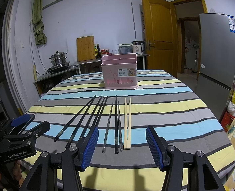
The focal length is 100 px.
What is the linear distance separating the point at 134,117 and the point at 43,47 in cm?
199.3

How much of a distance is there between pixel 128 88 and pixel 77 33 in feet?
5.533

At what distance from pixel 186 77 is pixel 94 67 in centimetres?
261.0

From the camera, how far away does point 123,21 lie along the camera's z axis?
1589mm

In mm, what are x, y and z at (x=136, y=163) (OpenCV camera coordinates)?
(31, 116, 145)

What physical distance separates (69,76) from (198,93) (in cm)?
176.8

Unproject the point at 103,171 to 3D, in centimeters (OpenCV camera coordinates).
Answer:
(-2.5, 12.6, 13.7)

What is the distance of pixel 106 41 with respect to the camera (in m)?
1.674

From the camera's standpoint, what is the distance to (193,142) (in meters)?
0.157

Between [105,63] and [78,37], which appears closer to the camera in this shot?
[105,63]

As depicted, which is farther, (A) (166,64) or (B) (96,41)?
(A) (166,64)

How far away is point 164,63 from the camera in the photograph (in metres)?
1.798

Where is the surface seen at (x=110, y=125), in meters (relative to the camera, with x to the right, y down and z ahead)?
(-0.017, 0.073, 0.243)

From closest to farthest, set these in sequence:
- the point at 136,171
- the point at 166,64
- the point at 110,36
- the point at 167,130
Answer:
1. the point at 136,171
2. the point at 167,130
3. the point at 110,36
4. the point at 166,64

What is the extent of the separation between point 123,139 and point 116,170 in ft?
0.235

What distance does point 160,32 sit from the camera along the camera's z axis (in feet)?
4.917

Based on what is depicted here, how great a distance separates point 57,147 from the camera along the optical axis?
0.607 ft

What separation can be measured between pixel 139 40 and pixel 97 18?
934 millimetres

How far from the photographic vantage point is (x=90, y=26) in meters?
1.491

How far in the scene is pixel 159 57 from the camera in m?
1.711

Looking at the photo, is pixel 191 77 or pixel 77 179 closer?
pixel 77 179

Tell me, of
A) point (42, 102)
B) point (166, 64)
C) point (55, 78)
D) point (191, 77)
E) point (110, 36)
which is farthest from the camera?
point (191, 77)

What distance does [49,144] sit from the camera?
0.191 meters
